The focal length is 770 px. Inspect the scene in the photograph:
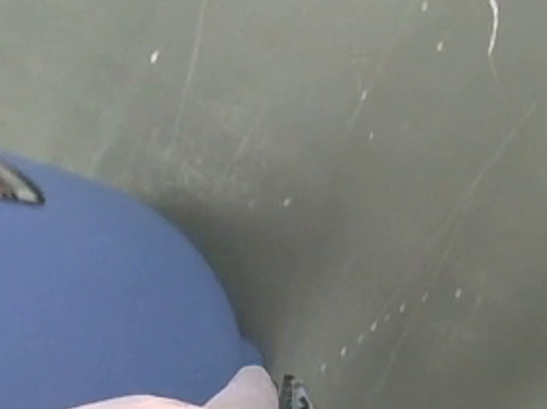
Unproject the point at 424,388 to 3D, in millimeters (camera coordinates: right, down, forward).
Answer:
(72, 88, 358)

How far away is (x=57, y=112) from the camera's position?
1.495 ft

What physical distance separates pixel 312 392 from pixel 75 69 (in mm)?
229

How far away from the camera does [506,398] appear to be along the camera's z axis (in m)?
0.342

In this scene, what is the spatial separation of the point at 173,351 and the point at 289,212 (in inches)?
5.20

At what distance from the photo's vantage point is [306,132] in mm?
394

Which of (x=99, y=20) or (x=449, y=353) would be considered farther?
(x=99, y=20)

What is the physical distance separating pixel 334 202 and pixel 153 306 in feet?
0.431

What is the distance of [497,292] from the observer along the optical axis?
0.350 m

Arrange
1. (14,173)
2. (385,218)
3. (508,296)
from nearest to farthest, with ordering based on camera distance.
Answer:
(14,173) < (508,296) < (385,218)

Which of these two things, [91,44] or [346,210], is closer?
[346,210]

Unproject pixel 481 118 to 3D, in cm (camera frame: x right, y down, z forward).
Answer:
(9.7, -4.0, 36.1)

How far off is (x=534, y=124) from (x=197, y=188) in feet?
0.571

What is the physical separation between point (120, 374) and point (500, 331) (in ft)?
0.613

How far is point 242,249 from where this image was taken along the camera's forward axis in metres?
0.402

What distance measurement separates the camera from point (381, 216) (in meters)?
0.375

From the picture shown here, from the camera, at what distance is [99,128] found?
443 mm

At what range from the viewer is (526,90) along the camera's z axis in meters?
0.355

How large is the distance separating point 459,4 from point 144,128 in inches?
7.00

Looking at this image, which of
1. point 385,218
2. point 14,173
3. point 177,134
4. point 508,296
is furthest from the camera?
point 177,134

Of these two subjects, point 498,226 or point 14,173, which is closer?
point 14,173

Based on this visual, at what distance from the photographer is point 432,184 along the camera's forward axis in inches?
14.44

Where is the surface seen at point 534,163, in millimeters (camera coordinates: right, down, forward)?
(119, -18, 350)
